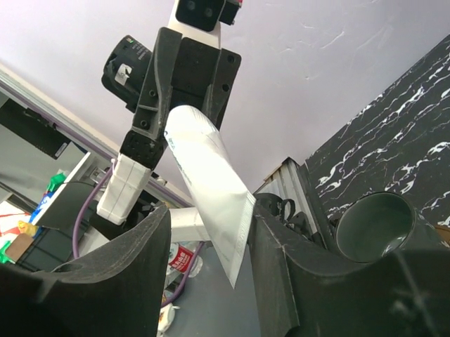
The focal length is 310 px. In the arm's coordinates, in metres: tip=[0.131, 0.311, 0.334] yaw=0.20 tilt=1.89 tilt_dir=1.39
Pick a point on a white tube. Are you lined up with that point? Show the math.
White tube: at (222, 196)
Going straight down, the gripper lands at: (203, 211)
Error right in the image: about 0.014 m
Error up in the image: about -0.005 m (measured parallel to the ground, though from here the point appears above the landing spot)
Image right, in the arm's axes = (cos(yaw), sin(yaw)) = (cos(0.20), sin(0.20)) = (0.980, 0.199)
Image up, in the arm's axes = (-sin(yaw), cos(yaw)) = (-0.199, 0.980)
Move = error right * image right + error up * image up = 0.014 * (0.980, 0.199) + (-0.005) * (-0.199, 0.980) = (0.015, -0.002) m
Target = tip + move = (0.131, 0.311) + (0.015, -0.002) = (0.146, 0.309) m
Distance to move = sqrt(0.015^2 + (-0.002)^2) = 0.015 m
Lined up (within 0.02 m)? 0.015 < 0.02, so yes
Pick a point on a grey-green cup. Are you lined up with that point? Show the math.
Grey-green cup: at (383, 226)
Going straight down, the gripper lands at: (203, 211)
Error right in the image: about 0.050 m
Error up in the image: about 0.184 m (measured parallel to the ground, though from here the point appears below the landing spot)
Image right, in the arm's axes = (cos(yaw), sin(yaw)) = (cos(0.20), sin(0.20)) = (0.980, 0.199)
Image up, in the arm's axes = (-sin(yaw), cos(yaw)) = (-0.199, 0.980)
Move = error right * image right + error up * image up = 0.050 * (0.980, 0.199) + 0.184 * (-0.199, 0.980) = (0.012, 0.190) m
Target = tip + move = (0.131, 0.311) + (0.012, 0.190) = (0.143, 0.501) m
Distance to move = sqrt(0.012^2 + 0.190^2) = 0.190 m
Lined up (within 0.02 m)? 0.190 >= 0.02, so no
